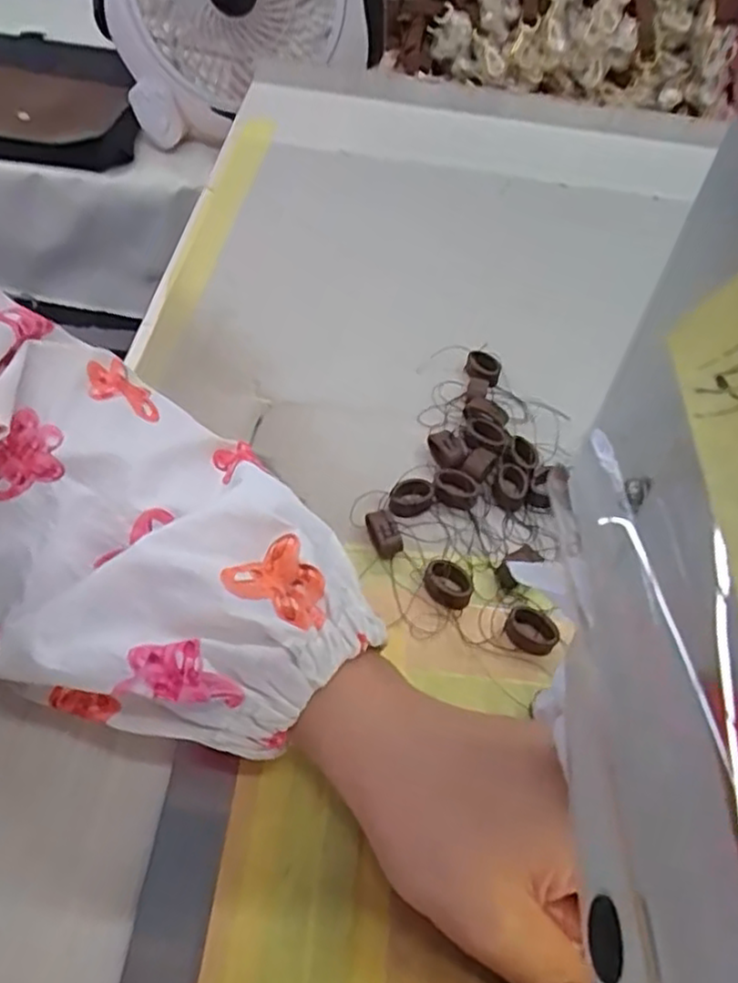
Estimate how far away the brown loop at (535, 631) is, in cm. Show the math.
Opposite edges: (508, 614), (552, 649)
Real span ~ 2.2 cm
Span in the image = sqrt((552 - 508)**2 + (649 - 614)**2) = 56 px
Focal length ~ 700 px
Depth = focal length * real span / span in the image = 700 * 2.2 / 56 = 27.5 cm
